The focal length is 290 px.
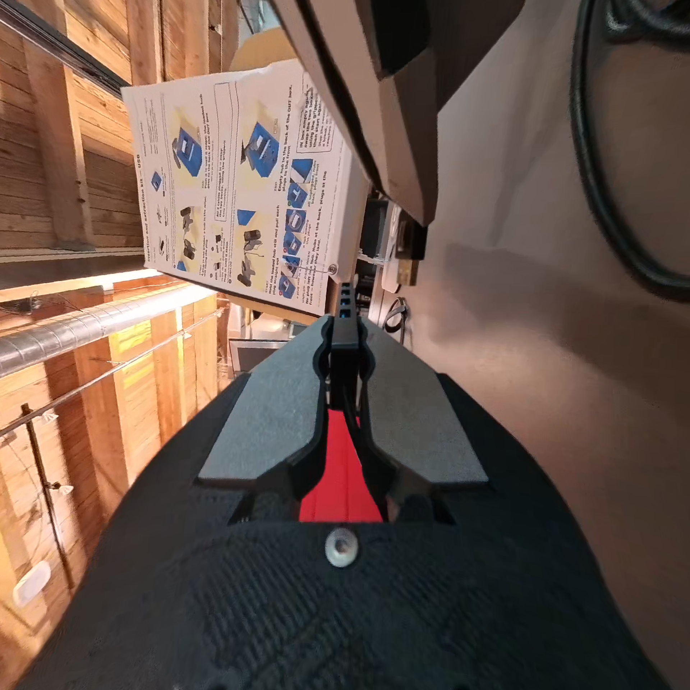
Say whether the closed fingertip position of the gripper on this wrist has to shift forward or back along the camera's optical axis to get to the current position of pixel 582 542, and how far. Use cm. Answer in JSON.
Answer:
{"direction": "back", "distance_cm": 9.8}

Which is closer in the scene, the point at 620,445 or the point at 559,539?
the point at 559,539

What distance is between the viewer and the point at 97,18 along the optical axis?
2763 mm

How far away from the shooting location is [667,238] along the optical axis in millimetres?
76

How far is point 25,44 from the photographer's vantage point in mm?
2193

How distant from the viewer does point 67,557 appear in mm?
3210

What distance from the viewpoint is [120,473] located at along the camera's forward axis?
3.505m

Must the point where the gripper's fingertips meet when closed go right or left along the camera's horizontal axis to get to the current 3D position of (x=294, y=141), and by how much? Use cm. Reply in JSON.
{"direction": "left", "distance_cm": 6.1}

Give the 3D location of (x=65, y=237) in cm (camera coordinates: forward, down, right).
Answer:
(264.6, -98.7, -255.4)

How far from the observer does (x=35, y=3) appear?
83.70 inches

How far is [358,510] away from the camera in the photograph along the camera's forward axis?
0.228 metres

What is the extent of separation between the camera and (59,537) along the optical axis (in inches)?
119.44

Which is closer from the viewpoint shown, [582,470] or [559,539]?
[559,539]

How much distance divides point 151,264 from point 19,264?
219.1 centimetres

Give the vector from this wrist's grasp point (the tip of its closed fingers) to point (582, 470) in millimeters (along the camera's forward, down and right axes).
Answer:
(-61, 54, 75)

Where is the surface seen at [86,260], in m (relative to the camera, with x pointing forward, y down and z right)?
(2.294, -0.674, -2.052)

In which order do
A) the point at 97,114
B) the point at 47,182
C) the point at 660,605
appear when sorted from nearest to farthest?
the point at 660,605 < the point at 47,182 < the point at 97,114

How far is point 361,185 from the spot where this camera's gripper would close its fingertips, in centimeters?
23.3

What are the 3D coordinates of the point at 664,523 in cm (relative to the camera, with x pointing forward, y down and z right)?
(6.8, 4.2, 7.6)

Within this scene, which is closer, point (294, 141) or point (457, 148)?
point (457, 148)

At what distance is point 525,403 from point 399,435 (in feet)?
0.254

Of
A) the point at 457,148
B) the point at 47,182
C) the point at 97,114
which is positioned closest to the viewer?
the point at 457,148

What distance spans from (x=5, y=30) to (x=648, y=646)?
156.68 inches

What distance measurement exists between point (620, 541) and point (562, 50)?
7.53 inches

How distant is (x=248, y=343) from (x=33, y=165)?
3.107m

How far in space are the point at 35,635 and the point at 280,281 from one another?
14.263 feet

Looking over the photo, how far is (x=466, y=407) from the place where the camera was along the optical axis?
8.3 centimetres
